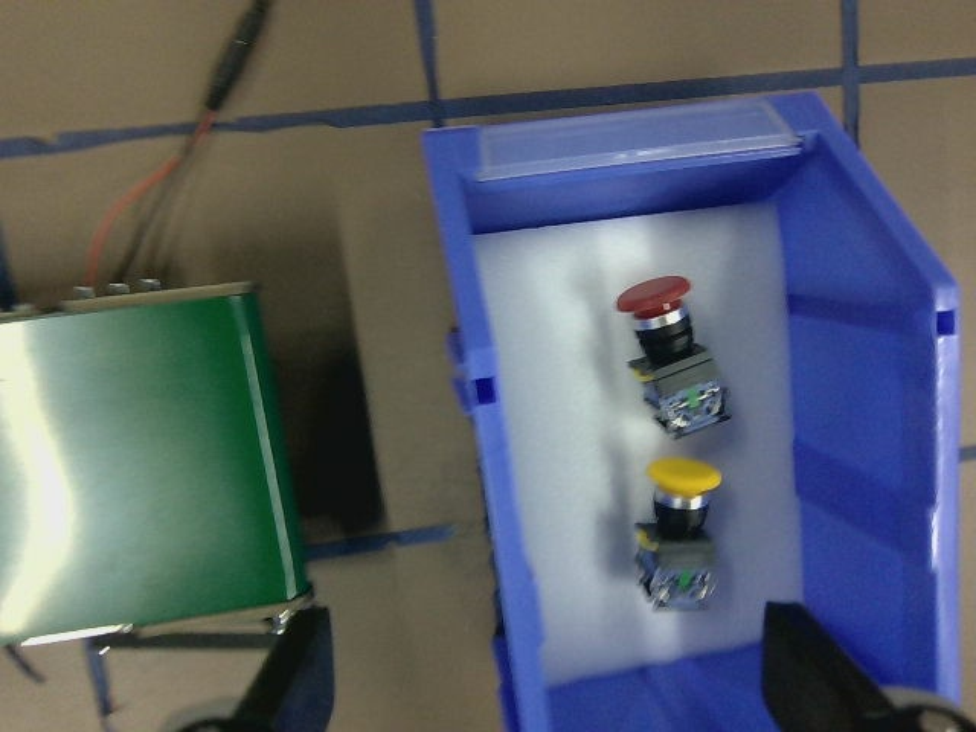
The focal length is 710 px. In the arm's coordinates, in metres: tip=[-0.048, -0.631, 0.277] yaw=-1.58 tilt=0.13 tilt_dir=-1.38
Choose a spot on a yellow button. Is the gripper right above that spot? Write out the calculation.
Yellow button: pixel (679, 476)
Going straight down, the gripper lands at: (457, 425)
Offset right in the image ≈ 0.122 m
Offset up in the image ≈ -0.028 m
Image right, in the arm's axes = (cos(yaw), sin(yaw)) = (cos(-1.58), sin(-1.58)) = (-0.009, -1.000)
Image up, in the arm's axes = (-sin(yaw), cos(yaw)) = (1.000, -0.009)
Move = offset right × image right + offset up × image up = 0.122 × (-0.009, -1.000) + (-0.028) × (1.000, -0.009) = (-0.029, -0.122) m
Goal = tip + move = (-0.048, -0.631) + (-0.029, -0.122) = (-0.077, -0.753) m
Distance to move = √((-0.029)² + (-0.122)²) = 0.125 m
Lined up (within 0.02 m)? 0.125 ≥ 0.02, so no
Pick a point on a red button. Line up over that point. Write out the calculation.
Red button: pixel (651, 298)
Going straight down, the gripper lands at: (457, 425)
Offset right in the image ≈ 0.103 m
Offset up in the image ≈ 0.073 m
Image right, in the arm's axes = (cos(yaw), sin(yaw)) = (cos(-1.58), sin(-1.58)) = (-0.009, -1.000)
Image up, in the arm's axes = (-sin(yaw), cos(yaw)) = (1.000, -0.009)
Move = offset right × image right + offset up × image up = 0.103 × (-0.009, -1.000) + 0.073 × (1.000, -0.009) = (0.072, -0.104) m
Goal = tip + move = (-0.048, -0.631) + (0.072, -0.104) = (0.024, -0.735) m
Distance to move = √(0.072² + (-0.104)²) = 0.126 m
Lined up already (within 0.02 m)? 0.126 ≥ 0.02, so no
